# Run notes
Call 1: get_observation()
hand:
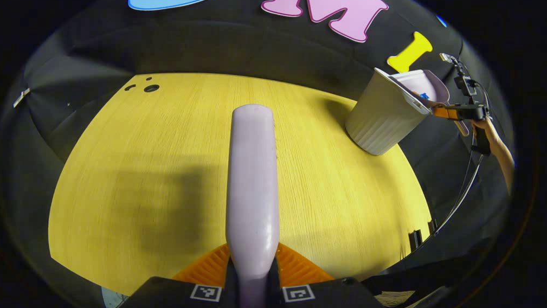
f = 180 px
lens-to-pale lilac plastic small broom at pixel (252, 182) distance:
4.5 inches.
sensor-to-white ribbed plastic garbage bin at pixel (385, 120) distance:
16.5 inches.
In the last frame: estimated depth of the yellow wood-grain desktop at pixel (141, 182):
9.8 inches.
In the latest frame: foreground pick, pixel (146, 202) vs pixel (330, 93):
Pixel (146, 202).
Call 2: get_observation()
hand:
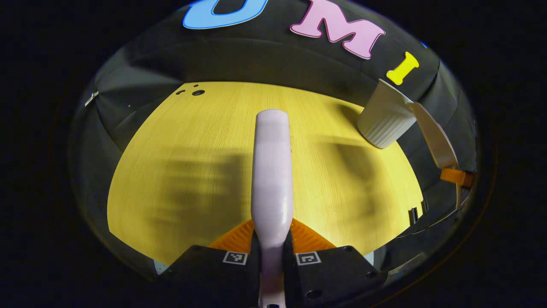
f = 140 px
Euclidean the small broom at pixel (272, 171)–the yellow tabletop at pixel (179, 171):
9.2 inches.
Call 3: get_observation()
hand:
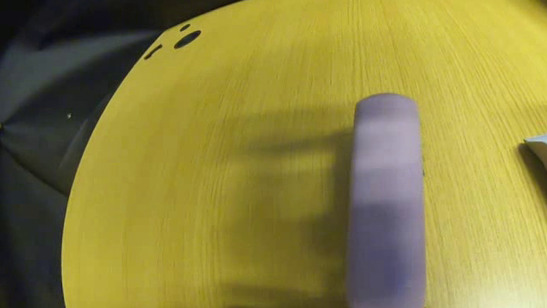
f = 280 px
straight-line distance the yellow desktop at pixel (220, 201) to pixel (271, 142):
2.7 inches.
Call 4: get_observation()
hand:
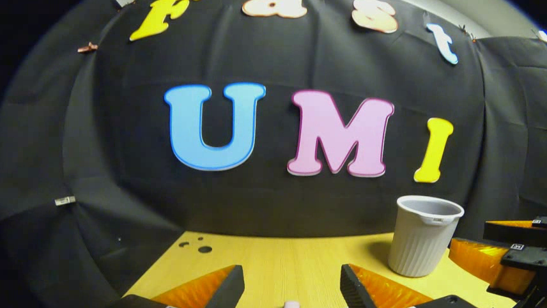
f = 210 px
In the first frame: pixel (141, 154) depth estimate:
11.3 inches.
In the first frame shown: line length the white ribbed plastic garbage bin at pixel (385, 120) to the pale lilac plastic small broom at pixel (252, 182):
18.7 inches.
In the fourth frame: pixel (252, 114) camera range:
27.6 inches.
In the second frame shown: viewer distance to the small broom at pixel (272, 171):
4.6 inches.
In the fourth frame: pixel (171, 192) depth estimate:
29.3 inches.
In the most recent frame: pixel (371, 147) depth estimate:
27.7 inches.
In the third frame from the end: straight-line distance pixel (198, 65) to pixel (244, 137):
18.4 inches.
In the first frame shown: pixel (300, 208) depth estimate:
12.5 inches.
